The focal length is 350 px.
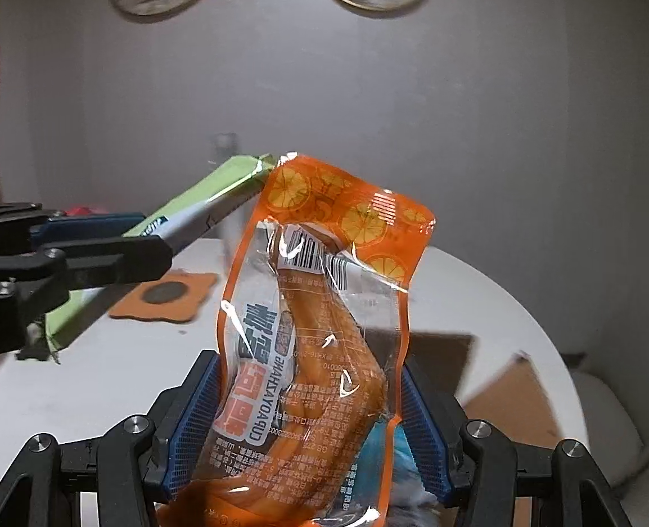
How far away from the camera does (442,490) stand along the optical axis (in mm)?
61

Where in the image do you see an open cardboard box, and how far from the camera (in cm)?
[519, 409], 18.7 cm

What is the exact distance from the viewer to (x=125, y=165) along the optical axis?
1.269 metres

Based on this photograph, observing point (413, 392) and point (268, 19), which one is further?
point (268, 19)

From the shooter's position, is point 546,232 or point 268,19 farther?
point 546,232

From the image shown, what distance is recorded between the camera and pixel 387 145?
3.858ft

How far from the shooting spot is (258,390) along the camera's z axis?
0.335 feet

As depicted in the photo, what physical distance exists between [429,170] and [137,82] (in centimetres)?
120.5

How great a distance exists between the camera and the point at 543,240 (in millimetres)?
1240

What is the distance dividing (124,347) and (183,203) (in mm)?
439

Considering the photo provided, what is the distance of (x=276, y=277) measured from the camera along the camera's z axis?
127 millimetres

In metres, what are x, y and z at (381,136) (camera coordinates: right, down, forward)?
(0.205, -0.449, 1.165)

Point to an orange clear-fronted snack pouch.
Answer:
(309, 350)

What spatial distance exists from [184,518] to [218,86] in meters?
1.330

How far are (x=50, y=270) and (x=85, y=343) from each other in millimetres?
518

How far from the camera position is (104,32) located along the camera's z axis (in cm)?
100.9

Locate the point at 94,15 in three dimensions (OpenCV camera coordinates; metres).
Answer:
(-0.978, -1.106, 0.966)

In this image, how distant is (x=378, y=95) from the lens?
3.619ft

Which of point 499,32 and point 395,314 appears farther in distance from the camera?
point 499,32
